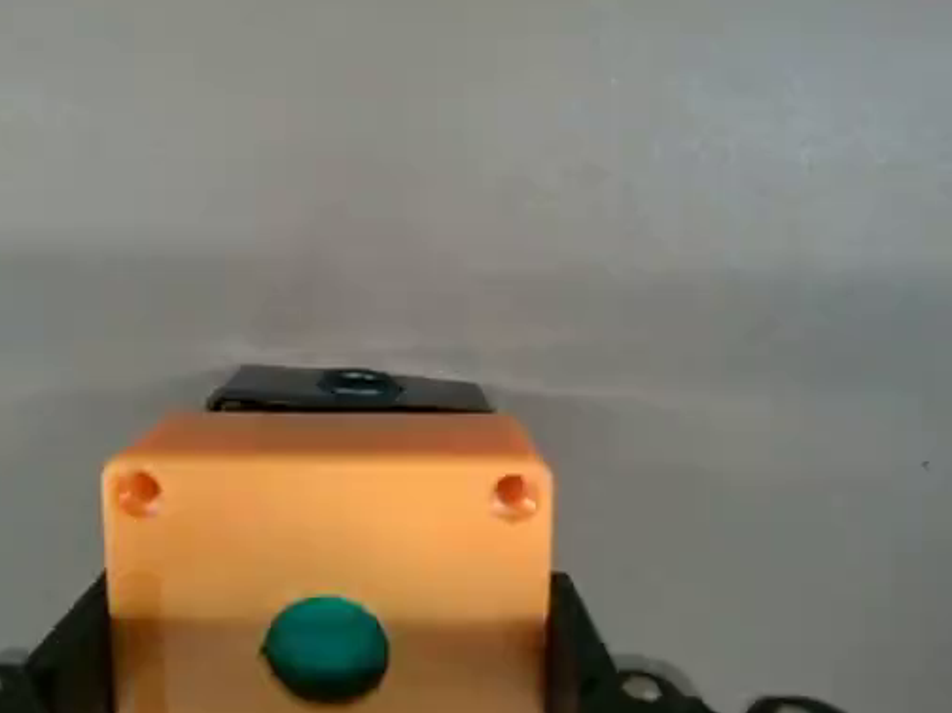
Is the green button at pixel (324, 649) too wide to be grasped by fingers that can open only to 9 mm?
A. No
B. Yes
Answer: B.
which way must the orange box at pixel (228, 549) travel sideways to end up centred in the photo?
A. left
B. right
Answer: B.
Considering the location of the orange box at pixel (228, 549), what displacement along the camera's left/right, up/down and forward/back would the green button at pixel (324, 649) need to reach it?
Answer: left 16 mm / up 18 mm / back 2 mm
